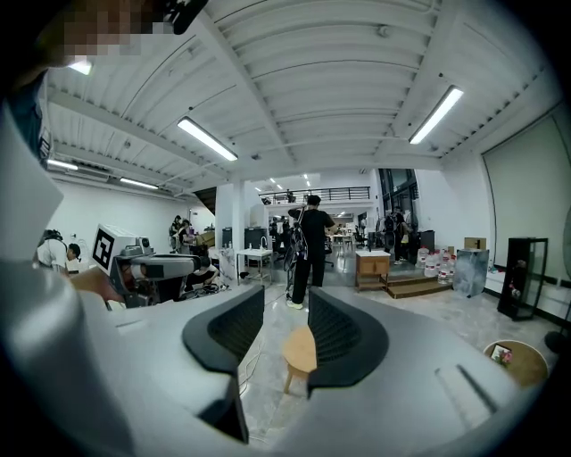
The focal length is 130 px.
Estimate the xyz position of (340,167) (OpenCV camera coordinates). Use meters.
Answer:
(1.280, -1.296, 2.804)

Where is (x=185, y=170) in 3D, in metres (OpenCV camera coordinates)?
(-2.728, -1.494, 3.075)

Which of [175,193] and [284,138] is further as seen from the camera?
[175,193]

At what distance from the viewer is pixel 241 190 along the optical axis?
11.539 ft

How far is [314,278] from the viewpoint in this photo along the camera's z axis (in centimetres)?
201.5

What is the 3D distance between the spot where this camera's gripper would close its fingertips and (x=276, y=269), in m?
3.33

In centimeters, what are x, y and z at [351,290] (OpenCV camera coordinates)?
(138.4, 137.4, 245.4)

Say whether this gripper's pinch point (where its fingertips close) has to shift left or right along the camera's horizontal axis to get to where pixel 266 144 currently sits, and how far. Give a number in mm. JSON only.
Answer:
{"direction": "left", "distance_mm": 336}

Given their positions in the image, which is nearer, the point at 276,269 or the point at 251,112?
the point at 251,112

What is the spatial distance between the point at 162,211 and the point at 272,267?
4860 mm

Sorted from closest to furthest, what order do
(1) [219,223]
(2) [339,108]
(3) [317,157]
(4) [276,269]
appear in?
1. (2) [339,108]
2. (3) [317,157]
3. (4) [276,269]
4. (1) [219,223]

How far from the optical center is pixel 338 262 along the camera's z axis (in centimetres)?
363.0

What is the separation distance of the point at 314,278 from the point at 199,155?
3391mm

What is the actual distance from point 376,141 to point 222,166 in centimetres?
355.7

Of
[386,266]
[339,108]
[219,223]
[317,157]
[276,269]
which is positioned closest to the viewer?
[339,108]

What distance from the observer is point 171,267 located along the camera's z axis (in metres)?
0.16

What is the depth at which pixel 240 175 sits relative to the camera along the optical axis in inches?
136.47

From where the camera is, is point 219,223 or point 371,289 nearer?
point 371,289

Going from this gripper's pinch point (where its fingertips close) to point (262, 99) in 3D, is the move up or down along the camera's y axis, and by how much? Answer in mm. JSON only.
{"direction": "up", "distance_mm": 1625}

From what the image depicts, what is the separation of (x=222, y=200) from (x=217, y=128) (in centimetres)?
246.6

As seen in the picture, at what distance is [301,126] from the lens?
1.87 m

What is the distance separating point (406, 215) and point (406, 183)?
51.26 inches

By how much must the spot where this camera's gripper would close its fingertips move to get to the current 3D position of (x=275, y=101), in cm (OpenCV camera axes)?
(-10.8, -164.1, 127.2)

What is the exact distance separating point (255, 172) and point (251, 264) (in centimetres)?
245.7

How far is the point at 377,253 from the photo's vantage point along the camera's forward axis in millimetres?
2362

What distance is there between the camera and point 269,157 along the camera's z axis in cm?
288.4

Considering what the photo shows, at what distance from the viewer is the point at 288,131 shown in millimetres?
2008
